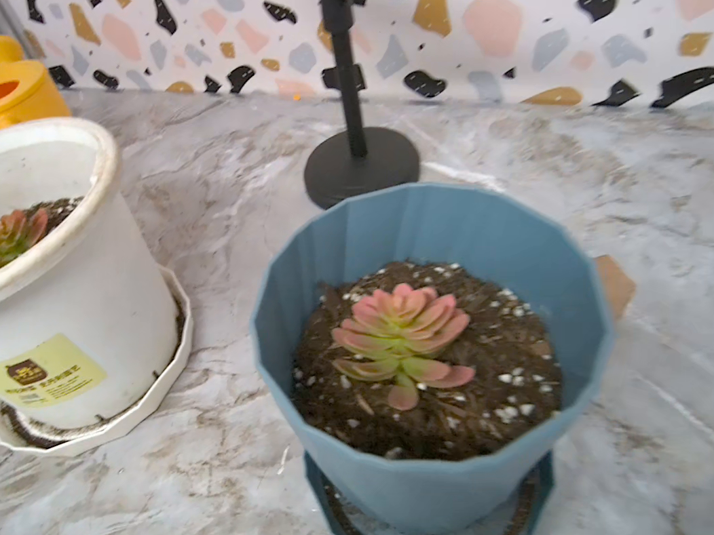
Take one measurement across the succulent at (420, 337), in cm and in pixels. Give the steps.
Actual size: about 6.1 cm
Opposite edges: (342, 373), (468, 315)
Size in pixels = sqrt((468 - 342)^2 + (373 - 315)^2) = 139 px
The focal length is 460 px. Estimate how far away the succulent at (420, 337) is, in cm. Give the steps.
Distance = focal length * actual size / size in pixels = 460 * 6.1 / 139 = 20.2 cm
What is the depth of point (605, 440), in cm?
25.7
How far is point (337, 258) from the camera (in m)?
0.24
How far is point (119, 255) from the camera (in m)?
0.27
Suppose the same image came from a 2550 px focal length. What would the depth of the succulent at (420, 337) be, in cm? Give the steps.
Distance = focal length * actual size / size in pixels = 2550 * 6.1 / 139 = 111.9 cm
